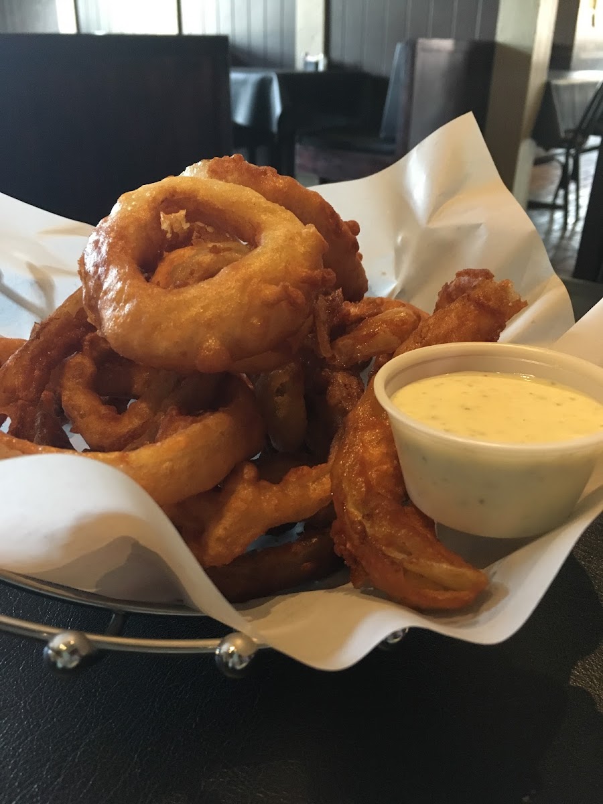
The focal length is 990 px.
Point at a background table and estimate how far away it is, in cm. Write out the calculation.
Location: (297, 105)
Opposite edges: (232, 113), (382, 94)
Span in pixels = √((382 − 232)² + (113 − 94)²) = 151 px
Actual span ≈ 67.6 cm
Distance = focal length × actual span ÷ span in pixels = 990 × 67.6 ÷ 151 = 443.2 cm
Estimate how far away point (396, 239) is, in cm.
226.3
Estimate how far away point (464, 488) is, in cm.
181.4
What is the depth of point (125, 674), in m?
1.805
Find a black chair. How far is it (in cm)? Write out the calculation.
Location: (406, 108)
Opposite edges: (309, 172), (493, 47)
Span in pixels = √((493 − 309)² + (172 − 47)²) = 222 px
Actual span ≈ 91.3 cm
Distance = focal length × actual span ÷ span in pixels = 990 × 91.3 ÷ 222 = 407.1 cm
